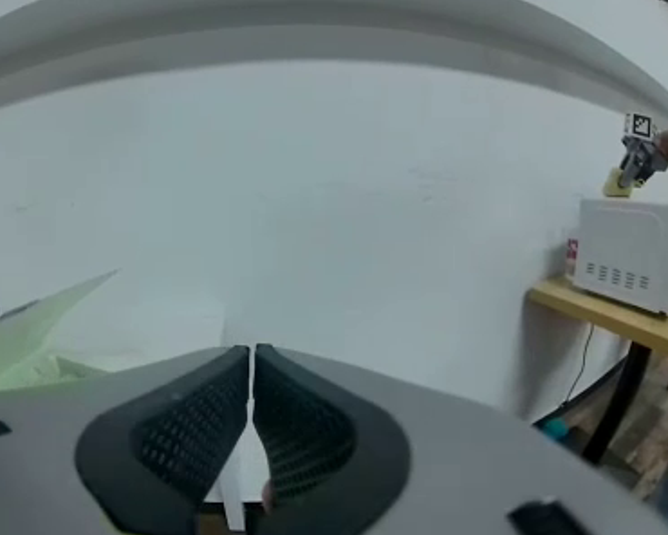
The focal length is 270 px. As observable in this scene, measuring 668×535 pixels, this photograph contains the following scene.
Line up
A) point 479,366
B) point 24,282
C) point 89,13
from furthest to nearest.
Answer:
point 479,366, point 24,282, point 89,13

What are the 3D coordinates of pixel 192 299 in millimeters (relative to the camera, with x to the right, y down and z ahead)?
(-310, 80, 560)

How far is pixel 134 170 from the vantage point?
1.478ft

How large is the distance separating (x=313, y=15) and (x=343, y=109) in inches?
9.46

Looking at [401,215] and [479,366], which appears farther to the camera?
[479,366]

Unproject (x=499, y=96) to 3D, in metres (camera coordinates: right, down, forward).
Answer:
(0.483, -0.436, 0.643)

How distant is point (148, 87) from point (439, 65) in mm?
701

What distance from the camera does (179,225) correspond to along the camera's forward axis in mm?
510

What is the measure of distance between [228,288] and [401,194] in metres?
0.45

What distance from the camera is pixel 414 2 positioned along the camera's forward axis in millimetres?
474

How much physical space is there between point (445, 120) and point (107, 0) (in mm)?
819

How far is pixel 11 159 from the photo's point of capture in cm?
33.8

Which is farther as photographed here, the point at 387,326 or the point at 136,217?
the point at 387,326

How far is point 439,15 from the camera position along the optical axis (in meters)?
0.53

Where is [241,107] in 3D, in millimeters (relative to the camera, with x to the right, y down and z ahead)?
(-182, -331, 479)

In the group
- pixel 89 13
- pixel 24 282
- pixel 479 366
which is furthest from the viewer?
pixel 479 366

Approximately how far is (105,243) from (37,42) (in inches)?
22.23

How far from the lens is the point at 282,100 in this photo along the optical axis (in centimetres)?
49.9

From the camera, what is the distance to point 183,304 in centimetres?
55.8

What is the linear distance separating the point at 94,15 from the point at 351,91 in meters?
0.62

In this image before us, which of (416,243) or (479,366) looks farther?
(479,366)

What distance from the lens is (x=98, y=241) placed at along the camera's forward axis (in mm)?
465

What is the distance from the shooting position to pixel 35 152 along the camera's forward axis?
35.9 centimetres
